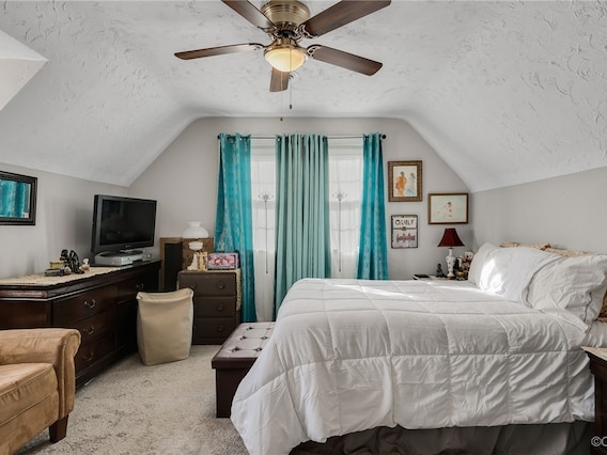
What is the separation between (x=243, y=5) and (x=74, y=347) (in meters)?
2.22

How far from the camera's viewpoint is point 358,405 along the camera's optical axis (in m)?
1.81

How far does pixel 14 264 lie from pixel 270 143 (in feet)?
8.89

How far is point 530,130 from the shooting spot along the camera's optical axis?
258 centimetres

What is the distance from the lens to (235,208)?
413 centimetres

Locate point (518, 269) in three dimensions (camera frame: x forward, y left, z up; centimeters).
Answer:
(243, -160, -31)

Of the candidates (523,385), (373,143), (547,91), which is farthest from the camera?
(373,143)

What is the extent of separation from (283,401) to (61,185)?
114 inches

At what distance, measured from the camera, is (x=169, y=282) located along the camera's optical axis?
413 centimetres

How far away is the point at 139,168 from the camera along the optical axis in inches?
165

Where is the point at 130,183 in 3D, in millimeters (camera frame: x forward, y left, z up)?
(4280, 2151, 553)

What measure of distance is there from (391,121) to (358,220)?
4.35ft

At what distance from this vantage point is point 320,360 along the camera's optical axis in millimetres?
1833

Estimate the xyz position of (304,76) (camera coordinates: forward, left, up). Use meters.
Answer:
(3.09, -0.01, 1.39)

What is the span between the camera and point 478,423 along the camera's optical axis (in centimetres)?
180

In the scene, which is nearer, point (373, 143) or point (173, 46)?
point (173, 46)

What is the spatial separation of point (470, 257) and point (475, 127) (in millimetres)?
1504

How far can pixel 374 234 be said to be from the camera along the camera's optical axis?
4093mm

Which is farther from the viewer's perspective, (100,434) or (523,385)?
(100,434)

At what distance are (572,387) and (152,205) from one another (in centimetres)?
409

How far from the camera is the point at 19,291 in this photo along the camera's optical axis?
2395 mm

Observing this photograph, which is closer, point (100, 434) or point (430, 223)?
point (100, 434)

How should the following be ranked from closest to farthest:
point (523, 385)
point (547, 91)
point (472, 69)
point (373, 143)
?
point (523, 385) < point (547, 91) < point (472, 69) < point (373, 143)
